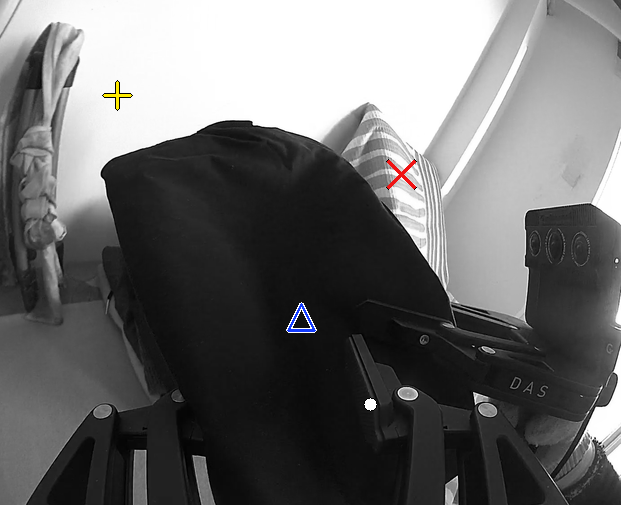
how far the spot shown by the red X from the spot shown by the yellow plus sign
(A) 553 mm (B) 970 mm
A
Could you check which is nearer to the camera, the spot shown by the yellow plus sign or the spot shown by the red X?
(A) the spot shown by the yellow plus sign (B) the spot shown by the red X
A
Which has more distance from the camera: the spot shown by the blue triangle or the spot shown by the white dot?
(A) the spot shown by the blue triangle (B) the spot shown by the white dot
A
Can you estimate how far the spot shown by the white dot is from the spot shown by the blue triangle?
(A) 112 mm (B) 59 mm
B
